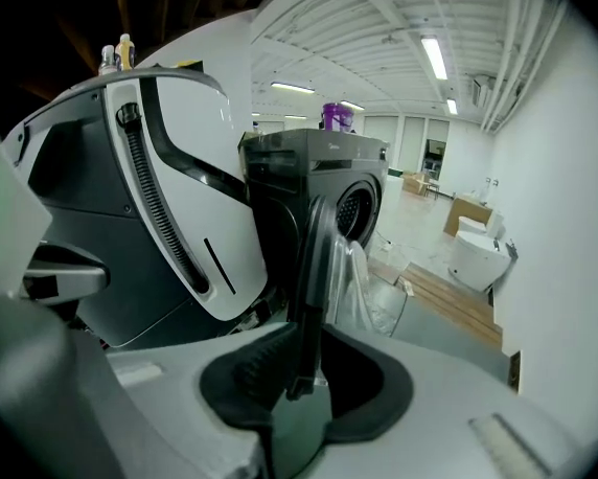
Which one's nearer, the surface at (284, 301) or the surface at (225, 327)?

surface at (225, 327)

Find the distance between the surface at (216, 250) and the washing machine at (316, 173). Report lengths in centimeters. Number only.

38.1

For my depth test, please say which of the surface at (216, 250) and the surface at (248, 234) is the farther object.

surface at (248, 234)

